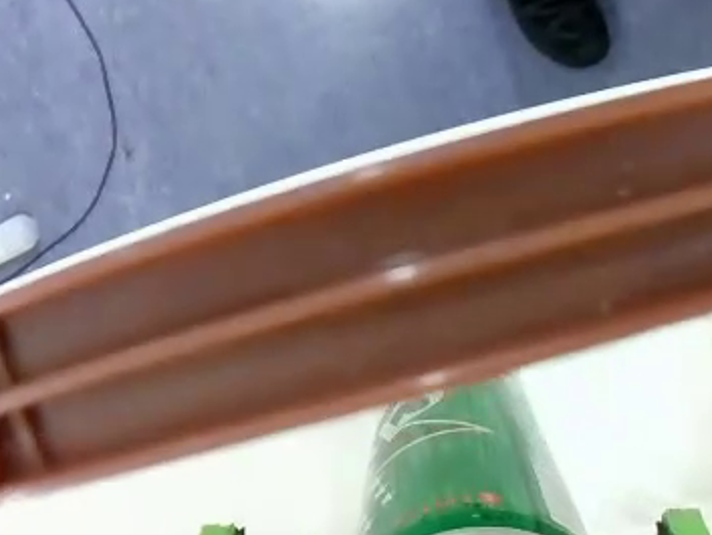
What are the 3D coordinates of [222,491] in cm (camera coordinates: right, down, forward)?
(-5.0, 8.1, 25.7)

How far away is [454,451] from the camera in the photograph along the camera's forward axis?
0.481 ft

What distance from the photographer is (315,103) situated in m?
1.06

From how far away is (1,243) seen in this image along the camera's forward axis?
102.5 centimetres

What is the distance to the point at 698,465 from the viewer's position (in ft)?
0.78

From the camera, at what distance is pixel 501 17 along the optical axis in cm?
101.7

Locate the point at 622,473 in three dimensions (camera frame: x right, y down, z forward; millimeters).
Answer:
(94, 73, 241)

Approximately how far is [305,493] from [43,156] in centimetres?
101.6

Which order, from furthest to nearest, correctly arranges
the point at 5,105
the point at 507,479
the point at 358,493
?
1. the point at 5,105
2. the point at 358,493
3. the point at 507,479

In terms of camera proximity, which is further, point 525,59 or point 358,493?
point 525,59

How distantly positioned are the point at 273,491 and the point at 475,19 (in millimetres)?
910

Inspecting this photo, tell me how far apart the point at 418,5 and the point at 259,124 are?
0.955 ft

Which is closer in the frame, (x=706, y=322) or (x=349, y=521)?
(x=706, y=322)

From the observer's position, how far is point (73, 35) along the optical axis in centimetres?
109.2

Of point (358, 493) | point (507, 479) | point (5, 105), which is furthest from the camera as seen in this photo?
point (5, 105)

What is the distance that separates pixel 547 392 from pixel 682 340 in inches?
2.00

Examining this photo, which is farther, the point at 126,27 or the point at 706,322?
the point at 126,27

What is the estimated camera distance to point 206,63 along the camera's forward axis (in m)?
1.07

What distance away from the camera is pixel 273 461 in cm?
25.3

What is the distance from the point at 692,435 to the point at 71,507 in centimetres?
23.8

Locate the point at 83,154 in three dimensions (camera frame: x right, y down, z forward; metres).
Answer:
(-0.432, -0.182, 1.097)

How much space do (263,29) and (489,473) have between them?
1.02 meters

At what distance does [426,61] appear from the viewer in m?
1.04
